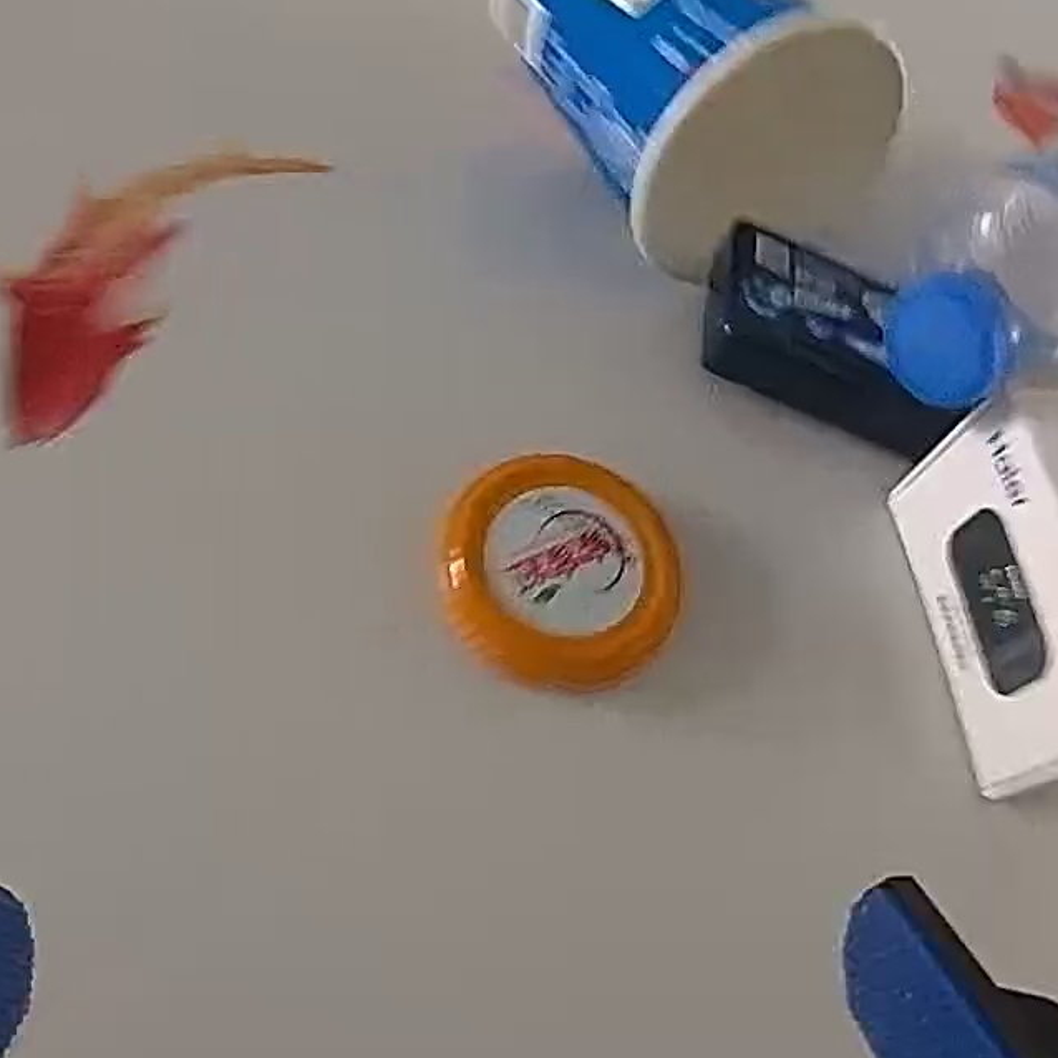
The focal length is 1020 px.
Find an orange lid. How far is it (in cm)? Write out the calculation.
Pixel: (559, 566)
Edges: (443, 572), (679, 572)
Span in pixels = 679 - 443 = 236 px
Actual span: about 5.5 cm
Depth = focal length * actual span / span in pixels = 1020 * 5.5 / 236 = 23.8 cm
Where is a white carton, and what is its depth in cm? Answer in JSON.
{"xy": [1057, 602], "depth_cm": 20.4}
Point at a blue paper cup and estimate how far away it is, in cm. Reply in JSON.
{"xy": [697, 78], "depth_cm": 21.3}
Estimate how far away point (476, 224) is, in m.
0.274
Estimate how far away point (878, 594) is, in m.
0.254
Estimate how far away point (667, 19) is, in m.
0.225
